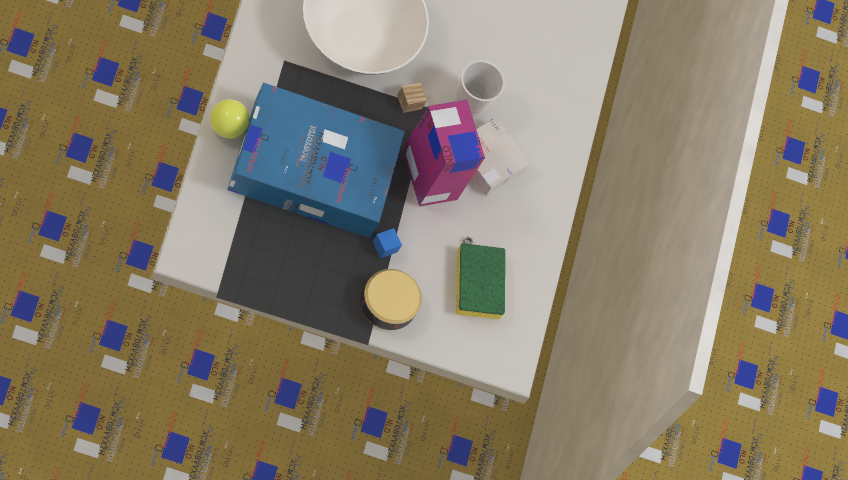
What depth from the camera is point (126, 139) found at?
487.1 centimetres

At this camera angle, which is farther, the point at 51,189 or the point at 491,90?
the point at 51,189

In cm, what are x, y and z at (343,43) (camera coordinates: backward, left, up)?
(-415.8, 12.1, 29.5)

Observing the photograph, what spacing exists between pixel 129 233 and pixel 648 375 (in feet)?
3.661

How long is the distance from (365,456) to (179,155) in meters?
0.631

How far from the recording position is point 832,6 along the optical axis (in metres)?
5.349

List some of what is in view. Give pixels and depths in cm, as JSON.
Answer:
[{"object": "cup", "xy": [480, 85], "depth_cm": 416.8}, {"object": "box", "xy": [443, 152], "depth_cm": 395.6}]

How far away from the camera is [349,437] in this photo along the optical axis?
15.624ft

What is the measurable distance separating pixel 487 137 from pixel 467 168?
148mm

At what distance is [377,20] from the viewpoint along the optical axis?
164.86 inches

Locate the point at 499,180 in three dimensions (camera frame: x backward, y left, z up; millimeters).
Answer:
(-4105, -112, 88)

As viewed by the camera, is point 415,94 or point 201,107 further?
point 201,107

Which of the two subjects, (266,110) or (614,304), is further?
(614,304)

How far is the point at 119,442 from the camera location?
4.656 m

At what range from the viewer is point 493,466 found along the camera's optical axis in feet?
15.775

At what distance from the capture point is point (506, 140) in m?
4.133

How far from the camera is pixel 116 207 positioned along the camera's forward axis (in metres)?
4.817

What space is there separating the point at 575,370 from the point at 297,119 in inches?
34.00
